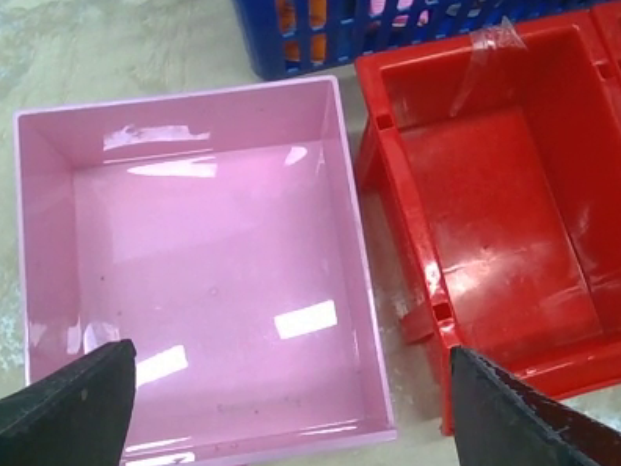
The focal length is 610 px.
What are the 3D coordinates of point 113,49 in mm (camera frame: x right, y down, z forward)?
(-117, -109, 371)

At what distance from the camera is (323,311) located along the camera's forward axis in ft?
1.08

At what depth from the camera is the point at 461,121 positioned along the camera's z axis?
0.36 meters

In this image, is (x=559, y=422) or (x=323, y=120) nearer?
(x=559, y=422)

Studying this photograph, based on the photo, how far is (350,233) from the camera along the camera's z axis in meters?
0.29

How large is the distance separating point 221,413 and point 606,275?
21.4 centimetres

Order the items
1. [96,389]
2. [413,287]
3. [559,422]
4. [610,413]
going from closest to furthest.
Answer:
[559,422], [96,389], [413,287], [610,413]

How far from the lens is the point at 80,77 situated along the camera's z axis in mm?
366

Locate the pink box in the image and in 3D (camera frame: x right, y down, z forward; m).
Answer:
[188, 239], at (-0.067, 0.004, 0.338)

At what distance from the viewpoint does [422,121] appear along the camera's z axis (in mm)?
349

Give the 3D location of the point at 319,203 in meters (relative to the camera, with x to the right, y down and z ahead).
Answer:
(0.005, -0.016, 0.345)

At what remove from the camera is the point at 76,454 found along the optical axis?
11.0cm

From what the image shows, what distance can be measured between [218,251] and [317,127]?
87 millimetres

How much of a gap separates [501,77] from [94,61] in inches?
9.21

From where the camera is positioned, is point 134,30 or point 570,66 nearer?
point 570,66

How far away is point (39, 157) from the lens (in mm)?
297

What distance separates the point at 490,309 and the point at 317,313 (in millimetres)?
95

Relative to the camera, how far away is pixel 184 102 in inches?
11.48
